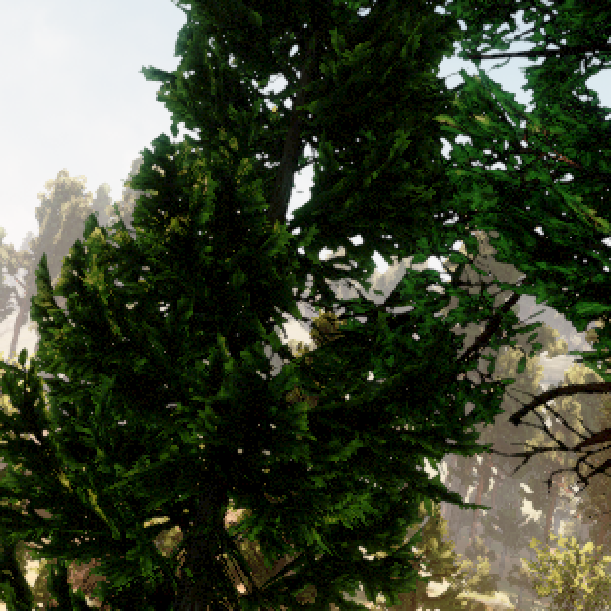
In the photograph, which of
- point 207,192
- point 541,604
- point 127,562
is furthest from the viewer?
point 541,604

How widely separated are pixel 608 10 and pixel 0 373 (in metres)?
64.1

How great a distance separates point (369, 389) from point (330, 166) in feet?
11.6

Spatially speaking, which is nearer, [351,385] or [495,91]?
[495,91]

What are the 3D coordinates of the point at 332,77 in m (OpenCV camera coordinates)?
(0.35, -3.30, 9.16)

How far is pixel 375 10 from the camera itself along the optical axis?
387 inches

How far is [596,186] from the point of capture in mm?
7077

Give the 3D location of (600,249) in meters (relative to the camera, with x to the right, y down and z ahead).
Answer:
(2.42, -0.47, 5.40)

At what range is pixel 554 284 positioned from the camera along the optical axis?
5357 millimetres

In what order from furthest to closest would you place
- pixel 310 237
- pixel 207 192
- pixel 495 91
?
pixel 310 237 > pixel 207 192 > pixel 495 91

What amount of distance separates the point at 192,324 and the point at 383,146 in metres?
3.60

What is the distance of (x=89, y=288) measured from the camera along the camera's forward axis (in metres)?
7.10

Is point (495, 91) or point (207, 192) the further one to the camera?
point (207, 192)

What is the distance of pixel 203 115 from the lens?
365 inches

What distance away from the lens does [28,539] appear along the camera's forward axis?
7788 mm

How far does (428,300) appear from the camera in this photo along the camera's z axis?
26.3 feet

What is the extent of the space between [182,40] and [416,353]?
6.76 metres

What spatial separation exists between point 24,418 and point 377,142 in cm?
564

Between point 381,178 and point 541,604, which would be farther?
point 541,604

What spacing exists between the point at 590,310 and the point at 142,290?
5691mm

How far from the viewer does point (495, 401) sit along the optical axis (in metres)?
7.93

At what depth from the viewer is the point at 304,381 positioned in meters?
9.46

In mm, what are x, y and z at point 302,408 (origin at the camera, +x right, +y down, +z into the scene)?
(-49, 992, 6080)
